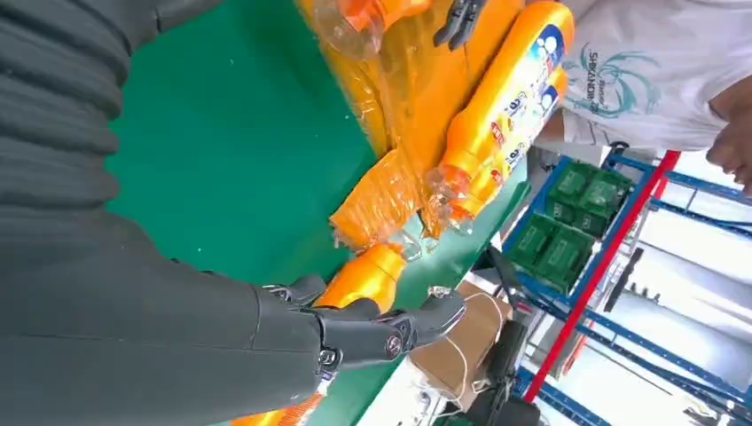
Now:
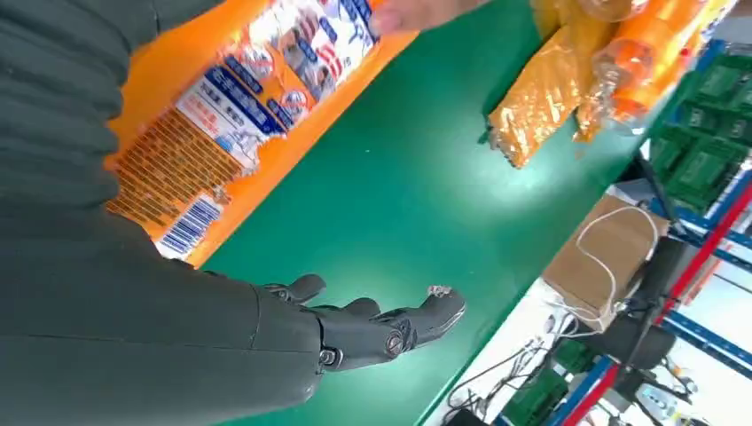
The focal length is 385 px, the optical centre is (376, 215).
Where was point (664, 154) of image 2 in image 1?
[535, 240]
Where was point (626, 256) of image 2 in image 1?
[477, 339]
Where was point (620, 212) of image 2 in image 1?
[474, 297]
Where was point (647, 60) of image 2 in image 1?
[465, 180]
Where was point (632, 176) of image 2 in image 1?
[486, 265]
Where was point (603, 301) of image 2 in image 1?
[459, 382]
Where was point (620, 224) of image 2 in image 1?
[475, 309]
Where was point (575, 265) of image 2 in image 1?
[436, 347]
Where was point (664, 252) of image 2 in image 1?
[508, 335]
